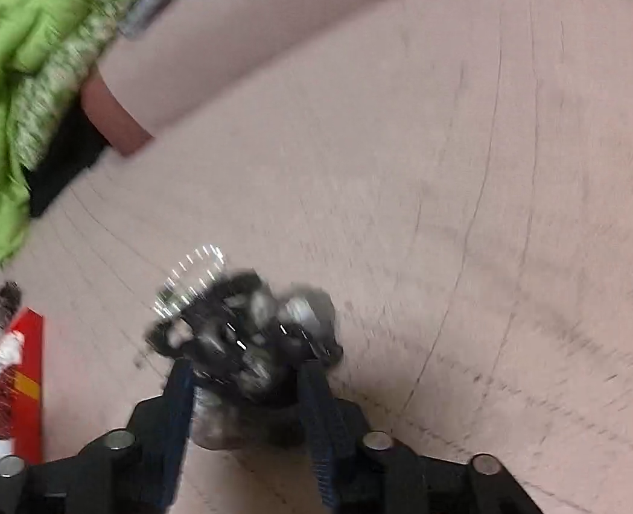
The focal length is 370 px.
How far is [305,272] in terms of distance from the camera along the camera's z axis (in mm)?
247

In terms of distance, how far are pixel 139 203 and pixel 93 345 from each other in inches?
7.90

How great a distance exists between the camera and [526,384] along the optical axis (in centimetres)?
14.3

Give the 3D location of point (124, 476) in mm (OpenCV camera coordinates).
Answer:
(-40, 49, 63)

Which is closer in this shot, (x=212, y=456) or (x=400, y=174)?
(x=212, y=456)

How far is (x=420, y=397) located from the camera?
166mm

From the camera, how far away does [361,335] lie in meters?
0.20

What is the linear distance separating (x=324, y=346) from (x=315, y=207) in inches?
5.11

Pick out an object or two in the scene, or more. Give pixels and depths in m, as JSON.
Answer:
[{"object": "black-and-silver fabric scrunchie", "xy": [251, 345], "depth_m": 0.168}]

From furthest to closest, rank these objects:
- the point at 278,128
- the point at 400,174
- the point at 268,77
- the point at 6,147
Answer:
the point at 6,147, the point at 268,77, the point at 278,128, the point at 400,174

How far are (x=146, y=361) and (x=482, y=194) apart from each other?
0.27 metres

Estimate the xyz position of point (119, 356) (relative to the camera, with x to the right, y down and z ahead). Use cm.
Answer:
(-17.1, 8.8, 28.5)

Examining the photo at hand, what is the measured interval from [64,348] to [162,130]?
1.316 feet

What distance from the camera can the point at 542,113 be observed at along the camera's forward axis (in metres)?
0.22

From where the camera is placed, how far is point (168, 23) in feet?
1.53

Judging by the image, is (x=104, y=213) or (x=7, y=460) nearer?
(x=7, y=460)

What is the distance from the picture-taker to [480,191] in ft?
0.70

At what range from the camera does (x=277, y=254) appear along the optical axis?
0.27 m
